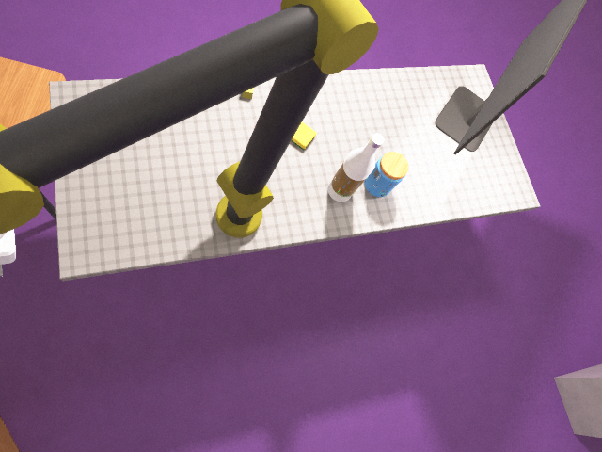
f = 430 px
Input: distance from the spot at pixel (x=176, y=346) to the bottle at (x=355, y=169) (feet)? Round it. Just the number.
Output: 4
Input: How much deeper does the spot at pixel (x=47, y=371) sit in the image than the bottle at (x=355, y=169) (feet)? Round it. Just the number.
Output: 2
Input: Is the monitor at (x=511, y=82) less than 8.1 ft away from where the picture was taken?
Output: Yes.
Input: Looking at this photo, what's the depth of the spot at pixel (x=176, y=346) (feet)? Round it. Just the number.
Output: 6
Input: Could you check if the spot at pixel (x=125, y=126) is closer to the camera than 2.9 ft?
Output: Yes.
